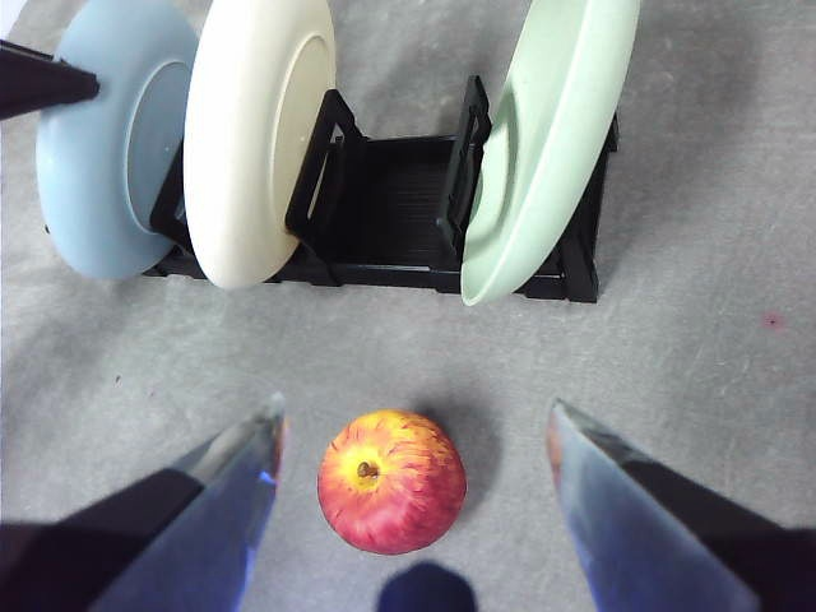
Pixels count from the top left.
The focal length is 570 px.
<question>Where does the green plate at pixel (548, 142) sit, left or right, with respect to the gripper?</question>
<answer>Pretty sure it's right.</answer>
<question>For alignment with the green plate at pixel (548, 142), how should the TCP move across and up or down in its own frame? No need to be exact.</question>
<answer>The gripper should go 4 centimeters right and 5 centimeters up.</answer>
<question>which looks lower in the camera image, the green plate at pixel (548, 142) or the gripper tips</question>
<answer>In the camera image, the gripper tips appear lower than the green plate at pixel (548, 142).</answer>
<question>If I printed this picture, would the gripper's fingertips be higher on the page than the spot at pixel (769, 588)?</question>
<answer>Yes.</answer>
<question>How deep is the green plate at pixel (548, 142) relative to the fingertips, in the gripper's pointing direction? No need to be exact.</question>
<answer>That'd be 10 centimeters.</answer>
